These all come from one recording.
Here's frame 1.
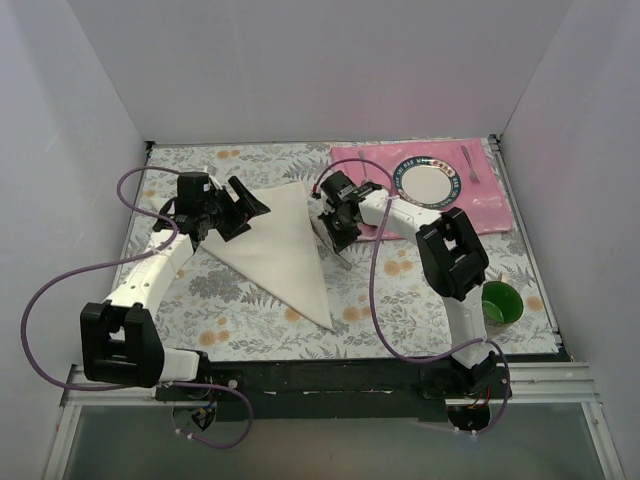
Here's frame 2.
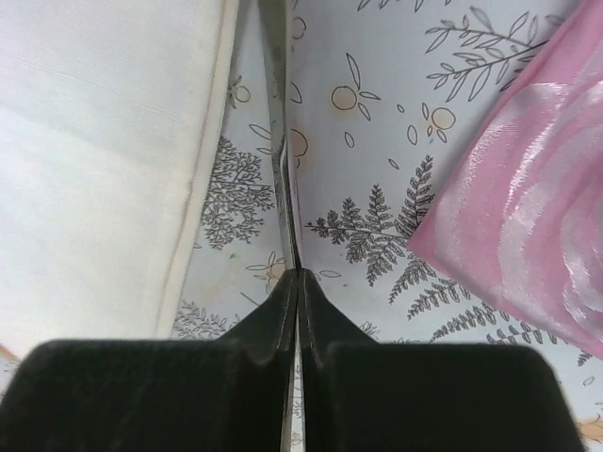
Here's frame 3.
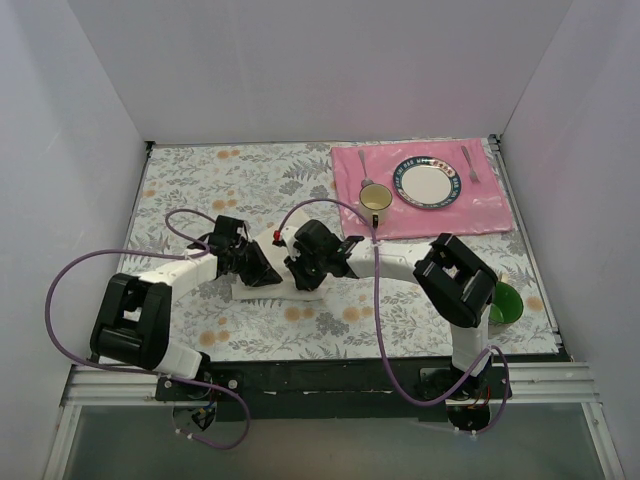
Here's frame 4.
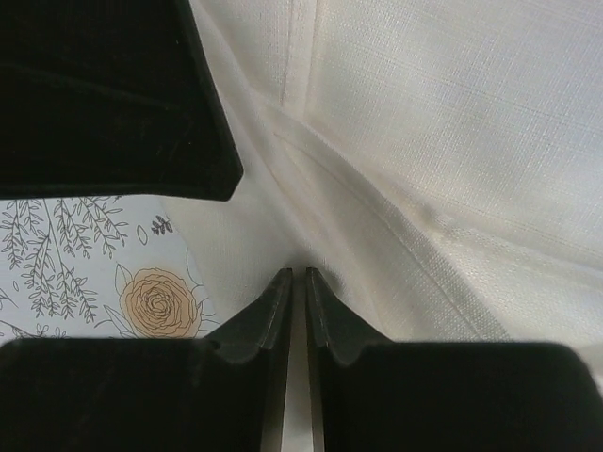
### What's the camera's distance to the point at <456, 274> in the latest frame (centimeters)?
Approx. 13.9 centimetres.

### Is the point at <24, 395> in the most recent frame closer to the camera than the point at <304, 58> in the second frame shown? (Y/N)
Y.

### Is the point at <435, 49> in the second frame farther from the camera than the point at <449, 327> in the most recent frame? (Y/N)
N.

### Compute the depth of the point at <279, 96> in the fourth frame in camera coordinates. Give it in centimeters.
Approx. 14.1 centimetres.

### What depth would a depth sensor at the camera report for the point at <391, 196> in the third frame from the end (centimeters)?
Approx. 14.0 centimetres.

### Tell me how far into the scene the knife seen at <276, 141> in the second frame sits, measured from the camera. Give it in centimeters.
Approx. 13.6 centimetres.

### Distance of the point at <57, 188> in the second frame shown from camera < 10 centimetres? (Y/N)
N.

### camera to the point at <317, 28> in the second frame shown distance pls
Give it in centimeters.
Approx. 11.6 centimetres.

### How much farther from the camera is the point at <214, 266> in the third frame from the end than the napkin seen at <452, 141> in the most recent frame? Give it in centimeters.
3.8 centimetres.

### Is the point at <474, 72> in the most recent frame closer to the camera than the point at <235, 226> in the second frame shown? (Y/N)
Y.

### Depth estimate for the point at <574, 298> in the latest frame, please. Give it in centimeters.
Approx. 13.6 centimetres.

